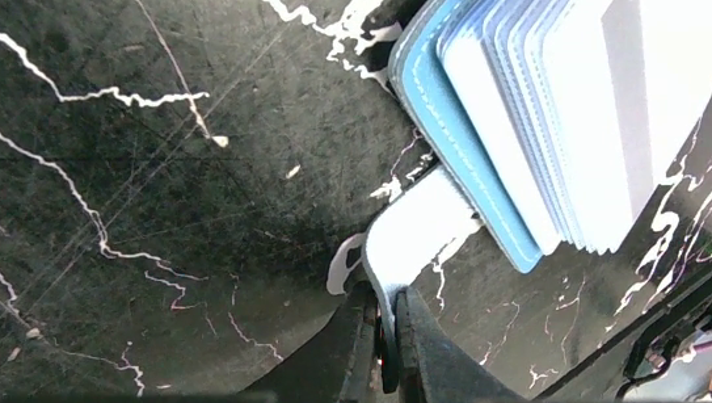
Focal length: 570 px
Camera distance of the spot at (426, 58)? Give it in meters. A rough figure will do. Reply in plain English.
The depth of the spot at (426, 58) is 0.10 m.
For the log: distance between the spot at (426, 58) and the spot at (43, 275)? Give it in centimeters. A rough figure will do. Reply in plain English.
Measured in 3D, the distance from the spot at (426, 58) to the spot at (43, 275) is 8 cm.
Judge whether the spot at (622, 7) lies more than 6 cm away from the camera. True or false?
true
